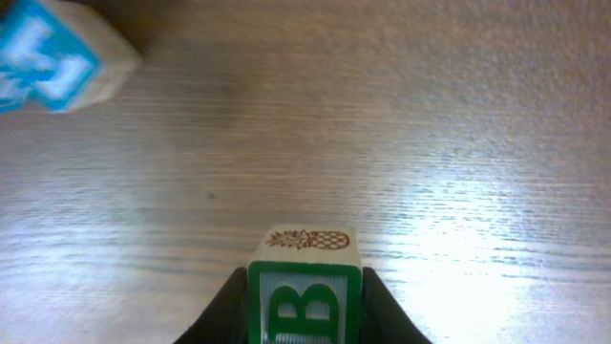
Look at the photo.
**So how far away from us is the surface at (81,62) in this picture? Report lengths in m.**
0.112 metres

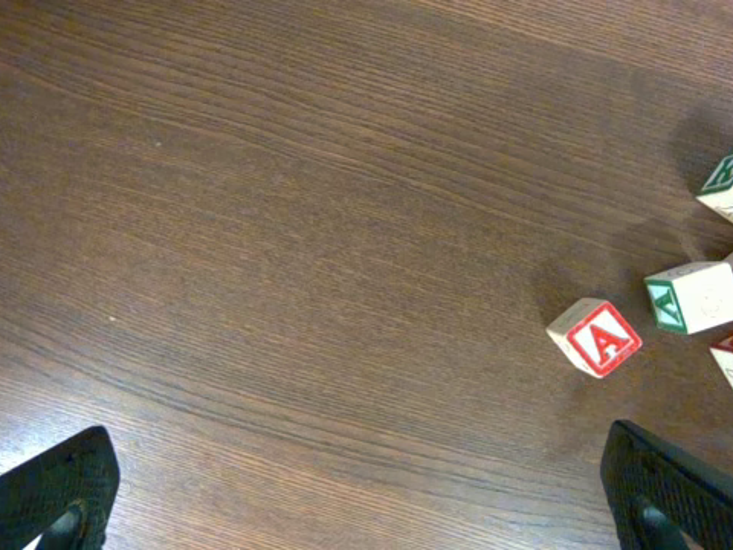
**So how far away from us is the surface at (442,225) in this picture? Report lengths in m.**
0.287 metres

